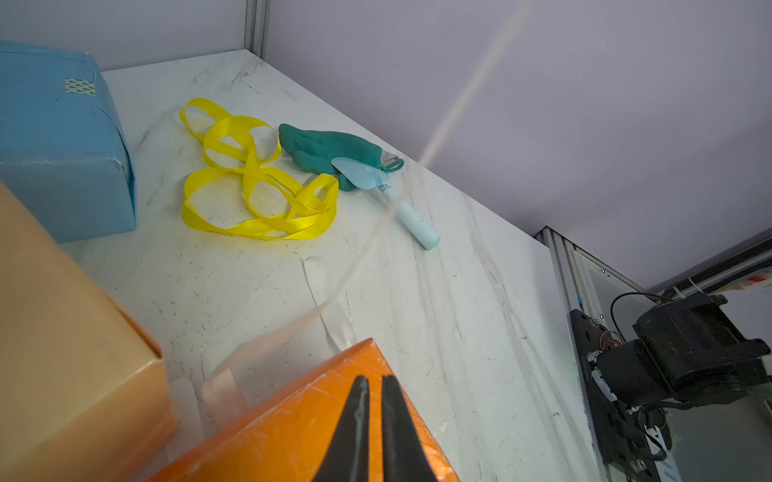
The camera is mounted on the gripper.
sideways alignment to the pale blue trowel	2.0 centimeters to the left
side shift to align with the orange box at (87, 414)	8.5 centimeters to the left
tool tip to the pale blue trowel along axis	32.2 centimeters
